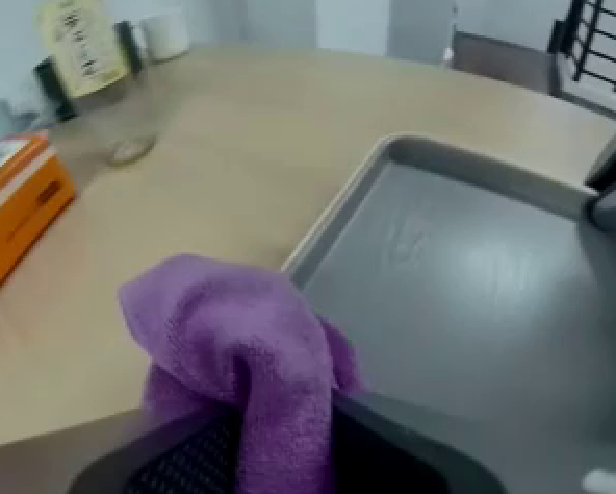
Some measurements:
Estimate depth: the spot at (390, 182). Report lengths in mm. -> 211 millimetres
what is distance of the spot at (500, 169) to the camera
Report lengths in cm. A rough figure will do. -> 20 centimetres
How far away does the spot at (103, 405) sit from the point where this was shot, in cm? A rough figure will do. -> 14 centimetres
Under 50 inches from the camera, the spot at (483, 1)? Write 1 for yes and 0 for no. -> 0
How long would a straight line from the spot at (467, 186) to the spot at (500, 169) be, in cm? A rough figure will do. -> 3 centimetres
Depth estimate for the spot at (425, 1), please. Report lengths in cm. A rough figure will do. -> 104 centimetres
